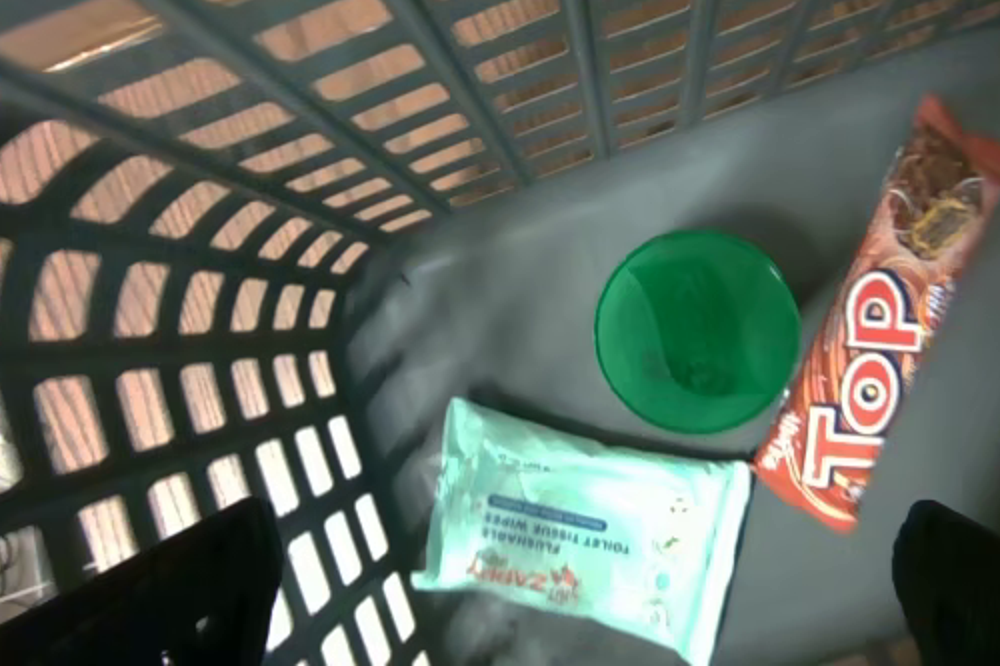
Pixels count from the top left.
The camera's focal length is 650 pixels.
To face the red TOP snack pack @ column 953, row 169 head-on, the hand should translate six inches right and zero inches up.
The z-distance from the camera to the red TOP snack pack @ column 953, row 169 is eleven inches.
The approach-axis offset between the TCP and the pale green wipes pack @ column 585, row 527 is five inches.
